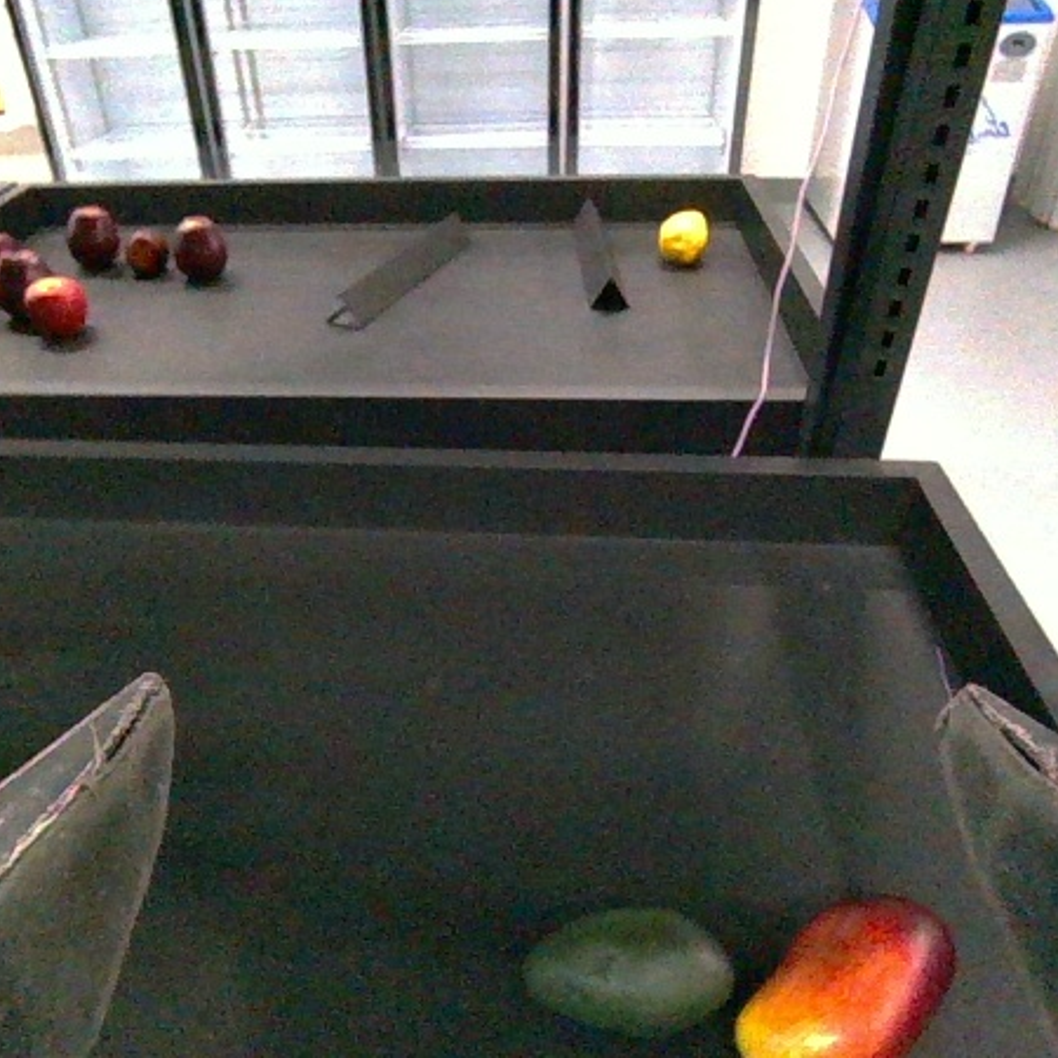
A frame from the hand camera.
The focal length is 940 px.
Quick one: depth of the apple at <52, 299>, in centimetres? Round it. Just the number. 119
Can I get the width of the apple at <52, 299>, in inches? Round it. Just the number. 3
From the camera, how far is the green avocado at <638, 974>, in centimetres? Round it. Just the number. 44
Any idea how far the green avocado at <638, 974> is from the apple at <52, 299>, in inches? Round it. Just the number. 43
